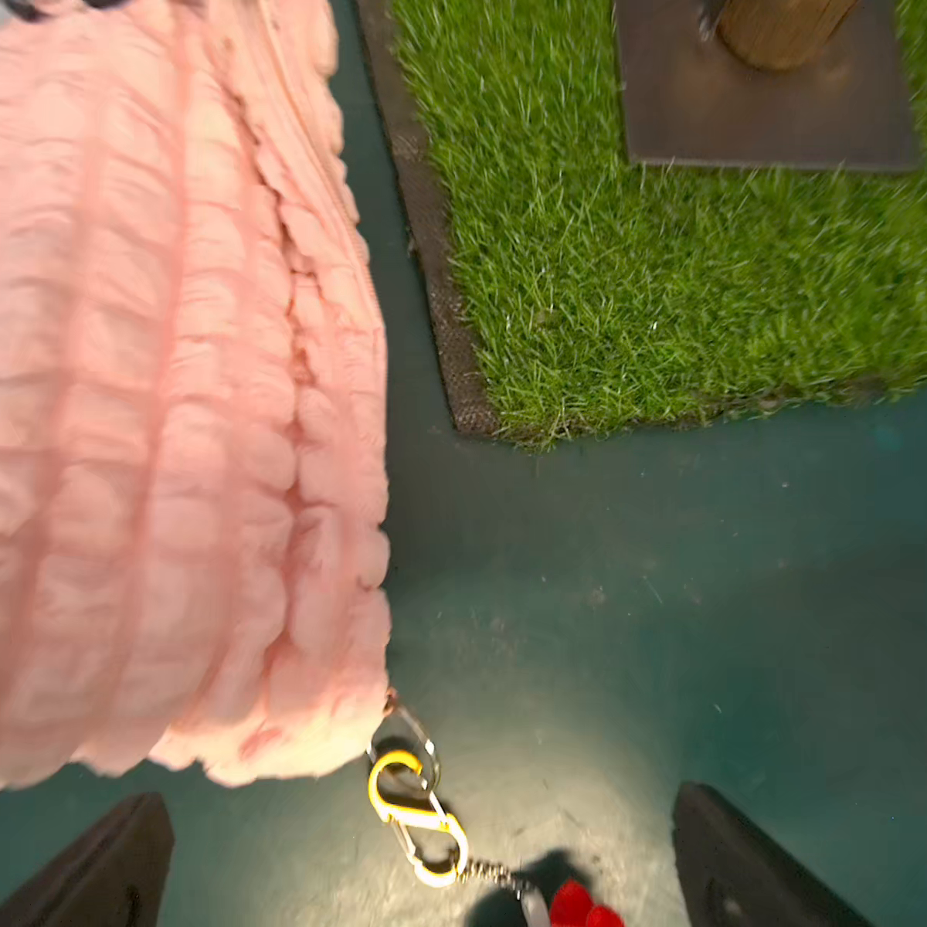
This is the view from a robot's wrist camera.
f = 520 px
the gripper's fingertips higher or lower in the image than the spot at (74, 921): higher
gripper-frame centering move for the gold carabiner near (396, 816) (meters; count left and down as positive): 0.01, 0.11
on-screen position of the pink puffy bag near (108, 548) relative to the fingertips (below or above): above
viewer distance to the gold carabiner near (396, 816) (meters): 0.20
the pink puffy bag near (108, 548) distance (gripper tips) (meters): 0.11
